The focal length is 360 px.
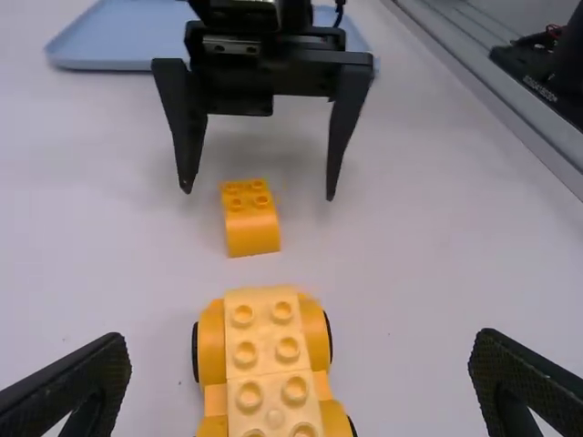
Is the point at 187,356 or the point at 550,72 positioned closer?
the point at 187,356

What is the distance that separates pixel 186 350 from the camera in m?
0.17

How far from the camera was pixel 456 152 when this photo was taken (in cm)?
32.6

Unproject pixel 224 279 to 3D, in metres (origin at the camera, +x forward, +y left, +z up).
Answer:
(0.207, 0.043, -0.034)

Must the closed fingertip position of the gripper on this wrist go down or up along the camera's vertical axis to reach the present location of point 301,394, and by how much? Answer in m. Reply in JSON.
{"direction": "down", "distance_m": 0.028}

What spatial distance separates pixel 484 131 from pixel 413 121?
7.2cm

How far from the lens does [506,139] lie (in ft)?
1.15

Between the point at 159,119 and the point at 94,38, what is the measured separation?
216mm

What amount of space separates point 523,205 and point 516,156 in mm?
75

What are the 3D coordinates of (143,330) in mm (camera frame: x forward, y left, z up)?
(181, 80, -55)

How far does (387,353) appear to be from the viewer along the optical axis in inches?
7.20

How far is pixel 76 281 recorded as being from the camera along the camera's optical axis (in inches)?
7.76

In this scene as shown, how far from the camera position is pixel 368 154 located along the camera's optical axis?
12.28 inches

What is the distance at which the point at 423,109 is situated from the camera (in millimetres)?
382

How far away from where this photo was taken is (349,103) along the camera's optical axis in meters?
0.21

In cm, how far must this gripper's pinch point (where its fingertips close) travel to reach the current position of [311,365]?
5.5

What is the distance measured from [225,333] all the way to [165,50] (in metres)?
0.41

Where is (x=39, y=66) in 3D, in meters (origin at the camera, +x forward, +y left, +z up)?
(0.380, 0.280, 0.167)

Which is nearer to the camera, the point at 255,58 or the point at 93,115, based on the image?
the point at 255,58

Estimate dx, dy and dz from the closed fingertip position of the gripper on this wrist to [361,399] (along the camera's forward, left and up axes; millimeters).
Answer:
(71, -28, -49)

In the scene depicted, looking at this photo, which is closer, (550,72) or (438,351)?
(438,351)

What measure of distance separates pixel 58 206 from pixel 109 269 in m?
0.07

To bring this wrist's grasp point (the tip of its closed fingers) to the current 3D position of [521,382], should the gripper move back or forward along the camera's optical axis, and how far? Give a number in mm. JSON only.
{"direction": "back", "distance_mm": 21}

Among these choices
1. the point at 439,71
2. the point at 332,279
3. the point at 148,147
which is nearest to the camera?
the point at 332,279

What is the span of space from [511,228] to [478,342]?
201 mm

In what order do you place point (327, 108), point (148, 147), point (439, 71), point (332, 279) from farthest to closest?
1. point (439, 71)
2. point (327, 108)
3. point (148, 147)
4. point (332, 279)

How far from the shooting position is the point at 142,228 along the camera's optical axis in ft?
0.75
